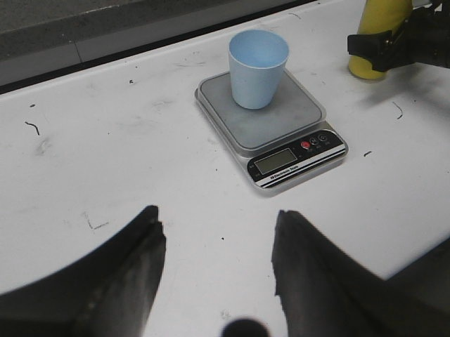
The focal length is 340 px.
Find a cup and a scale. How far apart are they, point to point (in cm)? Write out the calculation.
Cup: pixel (258, 53), depth ≈ 45.7 cm
Scale: pixel (283, 143), depth ≈ 46.0 cm
Gap in the image plane ≈ 12.5 cm
Depth gap = 46.0 − 45.7 = 0.3 cm
Total distance = √(gap in the image plane² + depth gap²) = √(12.5² + 0.3²) = 12.5 cm
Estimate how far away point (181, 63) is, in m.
0.585
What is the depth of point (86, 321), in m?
0.061
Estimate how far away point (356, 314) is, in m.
0.068
